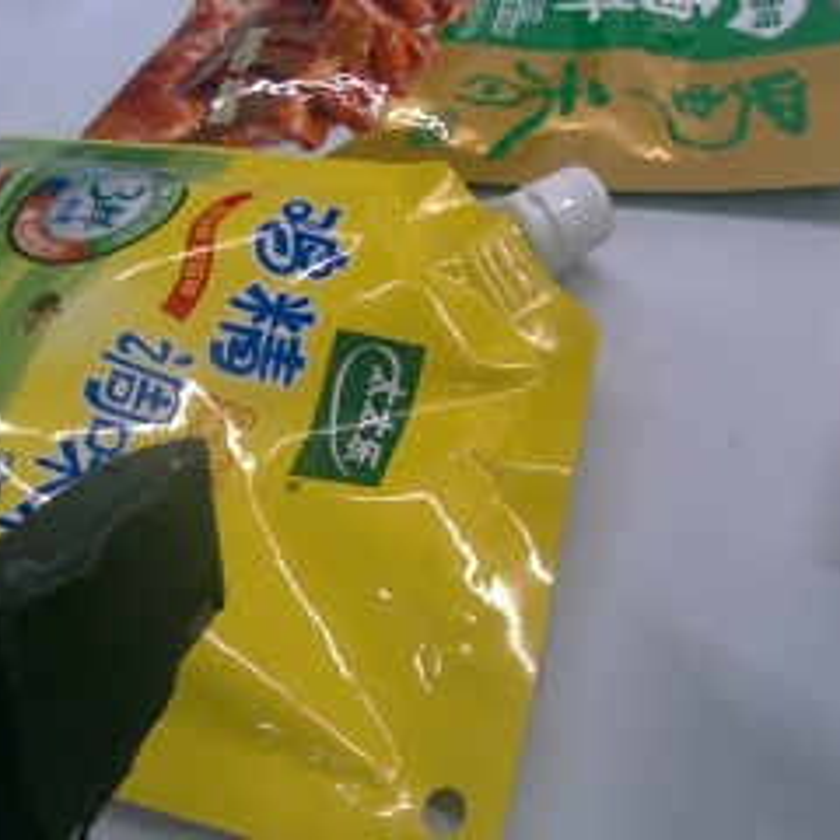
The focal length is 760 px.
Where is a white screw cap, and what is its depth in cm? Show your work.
Pixel: (558, 208)
Opposite edges: (526, 236), (601, 178)
Span in pixels = sqrt((601 - 526)**2 + (236 - 178)**2) = 95 px
Real span ~ 2.1 cm
Depth = focal length * real span / span in pixels = 760 * 2.1 / 95 = 16.8 cm
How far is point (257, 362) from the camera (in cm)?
15.7
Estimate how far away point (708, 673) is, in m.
0.136
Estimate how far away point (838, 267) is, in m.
0.186
